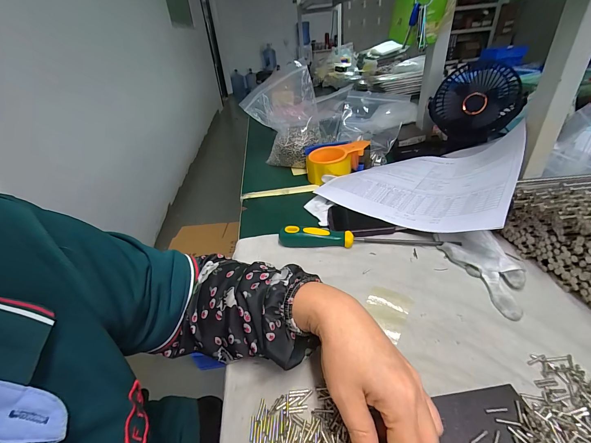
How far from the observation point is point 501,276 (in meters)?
0.339

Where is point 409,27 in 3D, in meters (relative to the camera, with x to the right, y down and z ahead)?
(0.210, -0.355, 0.518)

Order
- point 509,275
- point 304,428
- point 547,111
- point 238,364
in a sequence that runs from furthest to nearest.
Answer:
point 547,111
point 509,275
point 238,364
point 304,428

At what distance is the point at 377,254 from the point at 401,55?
1618 mm

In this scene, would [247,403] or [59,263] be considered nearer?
[59,263]

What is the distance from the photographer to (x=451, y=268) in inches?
14.31

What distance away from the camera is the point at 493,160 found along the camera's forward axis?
424 mm

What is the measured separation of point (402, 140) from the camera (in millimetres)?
651

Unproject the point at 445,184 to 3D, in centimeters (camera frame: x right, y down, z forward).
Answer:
(24.5, -6.0, 46.1)

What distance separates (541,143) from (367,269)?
30.1 centimetres

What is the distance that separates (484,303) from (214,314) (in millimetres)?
291

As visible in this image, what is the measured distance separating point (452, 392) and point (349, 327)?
12.4 centimetres

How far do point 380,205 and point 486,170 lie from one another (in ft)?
0.522

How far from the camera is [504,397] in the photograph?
237 mm

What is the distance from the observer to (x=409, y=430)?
6.96 inches

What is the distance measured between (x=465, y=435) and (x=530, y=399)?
2.68 inches

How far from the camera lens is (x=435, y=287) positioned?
0.339 meters

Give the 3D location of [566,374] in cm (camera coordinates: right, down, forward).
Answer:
(23.8, 13.4, 24.7)

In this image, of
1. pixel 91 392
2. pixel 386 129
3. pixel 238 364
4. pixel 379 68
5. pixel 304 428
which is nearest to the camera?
pixel 91 392

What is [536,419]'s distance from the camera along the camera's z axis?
0.712ft

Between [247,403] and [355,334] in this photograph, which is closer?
[355,334]

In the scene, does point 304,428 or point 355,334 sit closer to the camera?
point 355,334

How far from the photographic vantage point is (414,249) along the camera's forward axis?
1.301 feet
